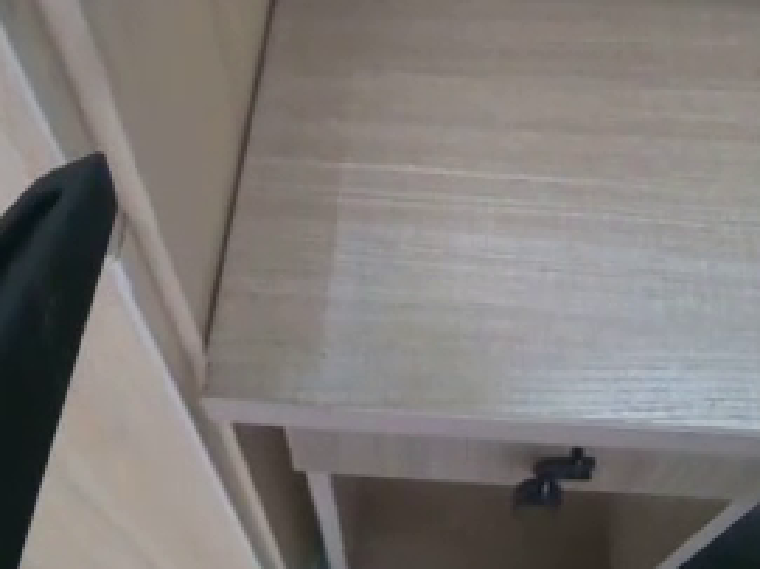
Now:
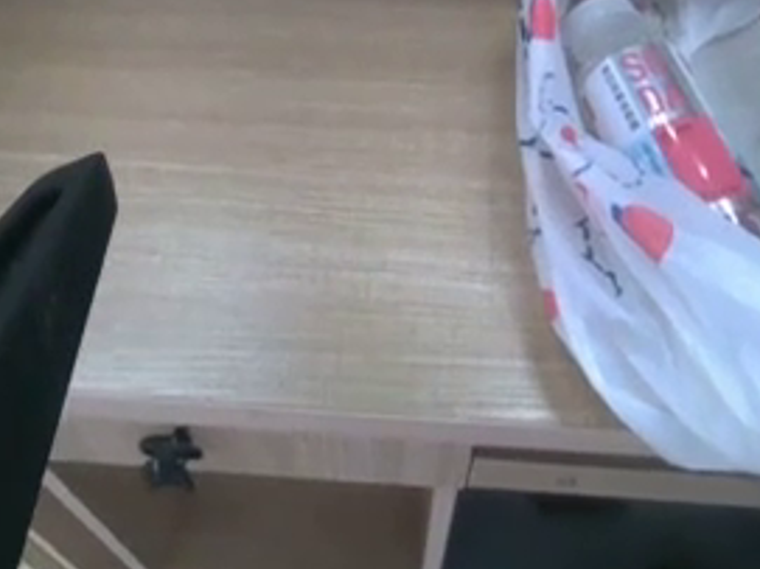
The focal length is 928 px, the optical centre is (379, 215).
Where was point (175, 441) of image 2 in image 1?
[579, 463]
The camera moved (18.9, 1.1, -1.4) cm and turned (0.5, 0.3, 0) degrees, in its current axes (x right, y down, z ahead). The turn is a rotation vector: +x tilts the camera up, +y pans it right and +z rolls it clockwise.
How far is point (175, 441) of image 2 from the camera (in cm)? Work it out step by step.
In image 1: (579, 463)
Lens distortion: small
With the camera's turn undone = (579, 463) rotated by (-0.5, -0.3, 0) degrees = (574, 471)
Disparity in x = 574 − 175 = 399 px
Pixels from centre = 574 − 379 = 195 px
Depth = (focal length × move right − pixels from centre × move ahead) ÷ disparity = (928 × 18.9 − 195 × (-1.4)) ÷ 399 = (17539.2 − (-273)) ÷ 399 = 17812.2 ÷ 399 = 44.6 cm
